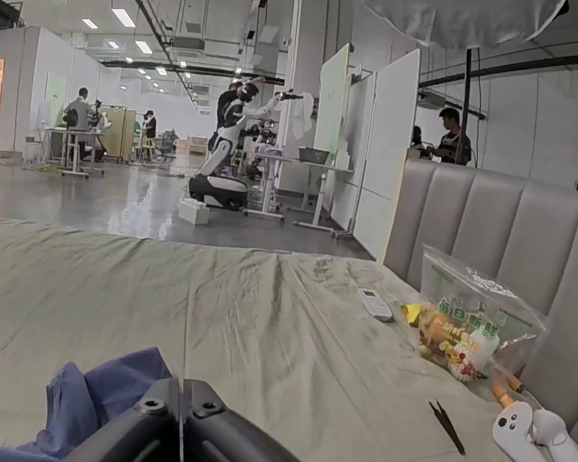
Judging by eye, pixel (179, 45) is 6.33 m from the camera.
In the depth comparison of pixel (304, 152) and pixel (276, 13), the closer one is pixel (304, 152).
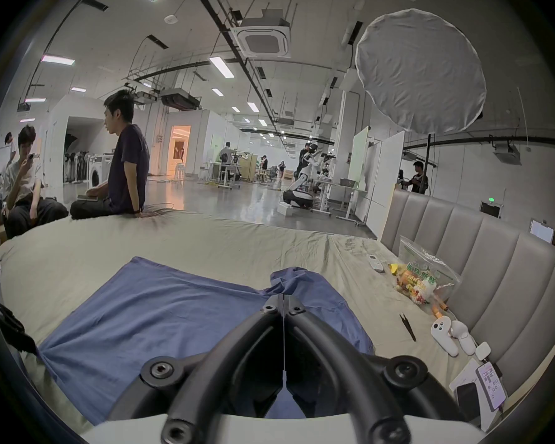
Judging by eye, pixel (209, 113) is 5.77 m from the camera.
In the depth comparison of pixel (305, 168) and pixel (215, 159), the closer one is pixel (305, 168).
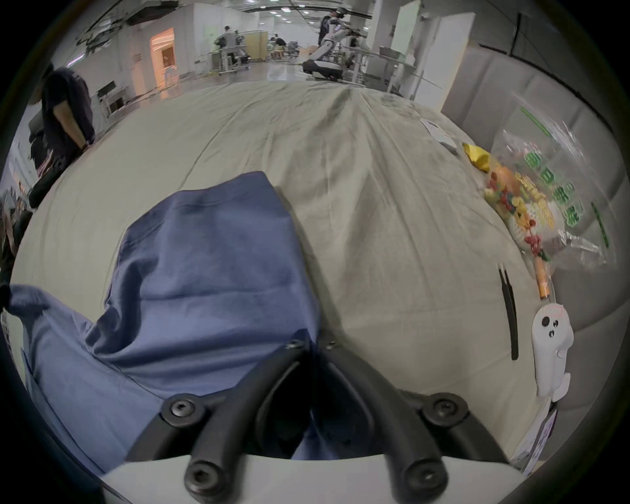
Judging by eye, pixel (199, 116) is 0.27 m from the camera.
In the depth comparison of pixel (204, 390) and pixel (333, 212), the closer one is pixel (204, 390).
